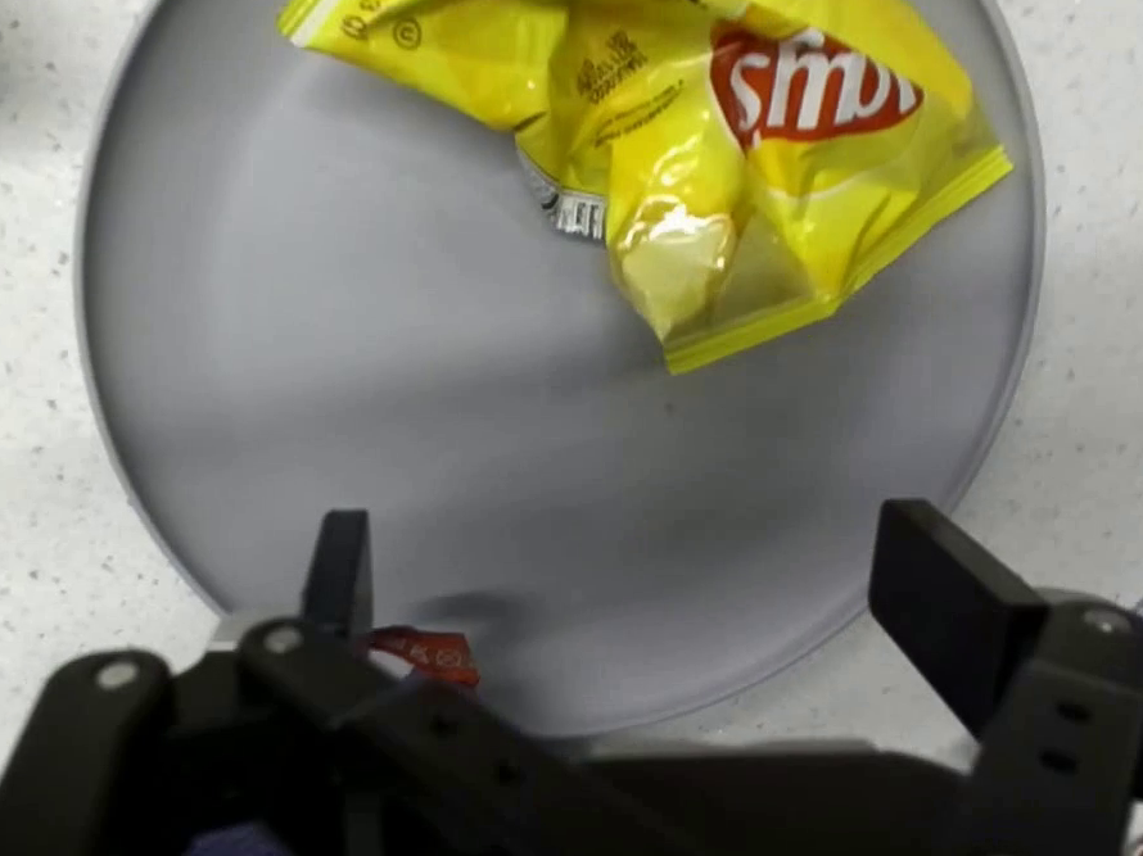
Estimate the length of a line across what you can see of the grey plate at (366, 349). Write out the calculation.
True span ≈ 26.8 cm
Edges: (87, 359), (1021, 359)
Span in the image = 1021 - 87 = 934 px
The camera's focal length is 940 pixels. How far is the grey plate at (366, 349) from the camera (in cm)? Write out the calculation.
Depth = focal length * true span / span in the image = 940 * 26.8 / 934 = 27.0 cm
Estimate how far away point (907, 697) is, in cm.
32.7
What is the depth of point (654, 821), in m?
0.076
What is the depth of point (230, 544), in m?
0.275
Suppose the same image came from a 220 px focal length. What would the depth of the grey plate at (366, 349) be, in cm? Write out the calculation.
Depth = focal length * true span / span in the image = 220 * 26.8 / 934 = 6.3 cm
